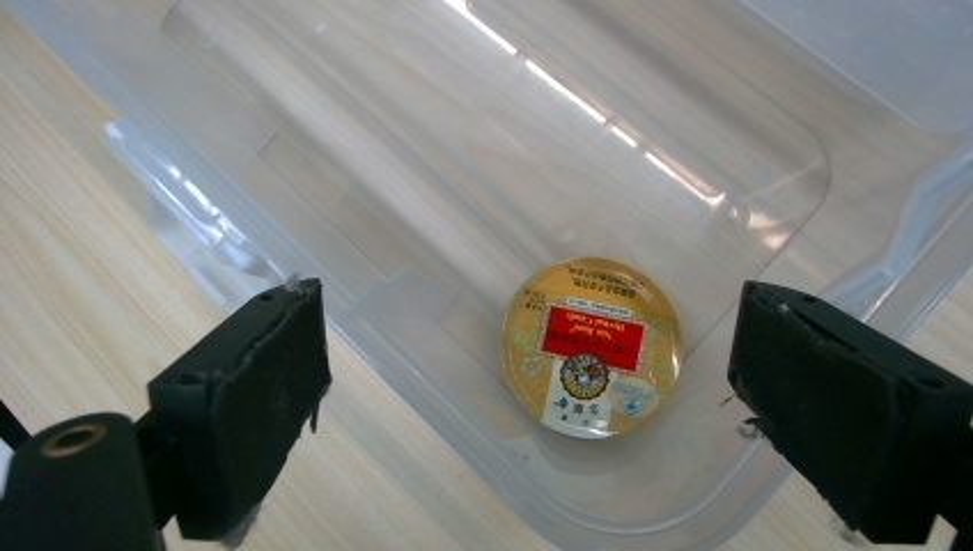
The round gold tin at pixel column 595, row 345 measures 7 centimetres across.
